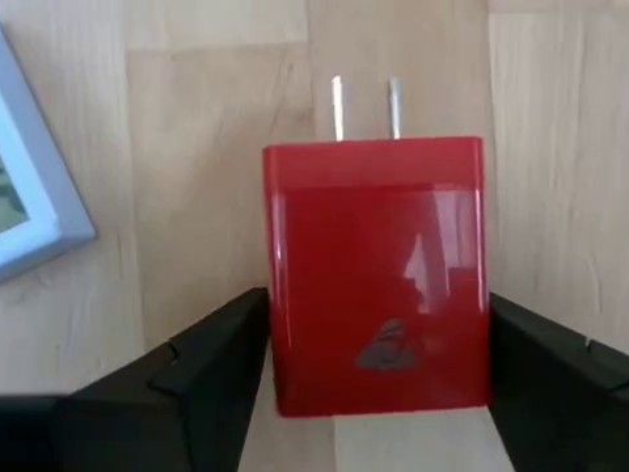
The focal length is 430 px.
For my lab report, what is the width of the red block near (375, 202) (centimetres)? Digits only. 4.1
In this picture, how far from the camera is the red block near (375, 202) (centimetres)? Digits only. 8.1
